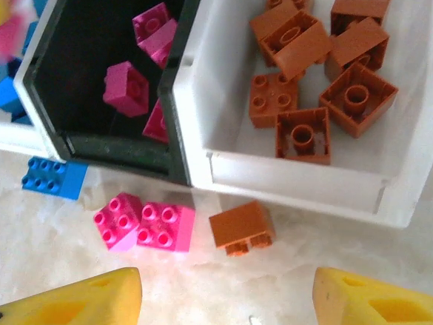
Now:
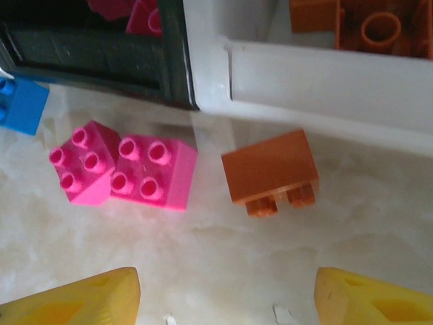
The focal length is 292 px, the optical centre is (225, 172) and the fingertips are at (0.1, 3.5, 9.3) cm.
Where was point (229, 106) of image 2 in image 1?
[212, 186]
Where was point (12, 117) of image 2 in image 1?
[63, 189]
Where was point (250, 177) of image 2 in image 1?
[227, 231]
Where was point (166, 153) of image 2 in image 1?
[174, 215]
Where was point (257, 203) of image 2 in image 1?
[232, 247]
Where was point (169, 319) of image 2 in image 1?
out of view
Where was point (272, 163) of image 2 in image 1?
[240, 222]
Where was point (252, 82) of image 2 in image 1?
[225, 173]
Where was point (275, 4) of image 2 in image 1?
[242, 114]
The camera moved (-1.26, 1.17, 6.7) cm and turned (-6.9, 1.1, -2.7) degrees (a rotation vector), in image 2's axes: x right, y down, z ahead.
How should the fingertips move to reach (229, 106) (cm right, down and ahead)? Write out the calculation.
In image 1: (212, 186)
Lens distortion: small
With the camera's turn undone = (212, 186) rotated by (6.9, -1.1, 2.7) degrees = (207, 150)
Parallax in y = 150 - 106 = 44 px
Pixels from centre = 150 - 172 = -22 px
Depth = (focal length * move down - pixels from centre * move ahead) / parallax = (292 * 1.17 - (-22) * 6.7) / 44 = (341.64 - (-147.4)) / 44 = 489.04 / 44 = 11.1 cm
Right of the camera = (x - centre x) * depth / focal length = (229 - 225) * 11.1 / 292 = 0.2 cm
Down from the camera = (y - centre y) * depth / focal length = (106 - 172) * 11.1 / 292 = -2.5 cm
From the fingertips = (right, down, depth) - fingertips = (0.2, -2.5, 11.1) - (0.1, 3.5, 9.3) = (0.1, -6.0, 1.8) cm
Between the fingers? no
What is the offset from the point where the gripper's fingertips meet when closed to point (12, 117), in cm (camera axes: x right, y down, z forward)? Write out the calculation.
In image 1: (63, 189)
Lens distortion: small
With the camera's turn undone = (63, 189) rotated by (6.9, -1.1, 2.7) degrees = (55, 146)
Parallax in x = 55 - 12 = 43 px
Pixels from centre = 55 - 225 = -170 px
Depth = (focal length * move right - pixels from centre * move ahead) / parallax = (292 * (-1.26) - (-170) * 6.7) / 43 = (-367.92 - (-1139)) / 43 = 771.08 / 43 = 17.9 cm
Right of the camera ≈ -13.2 cm
Down from the camera ≈ -3.5 cm
From the fingertips = (right, down, depth) - fingertips = (-13.2, -3.5, 17.9) - (0.1, 3.5, 9.3) = (-13.3, -7.0, 8.6) cm
Between the fingers? no
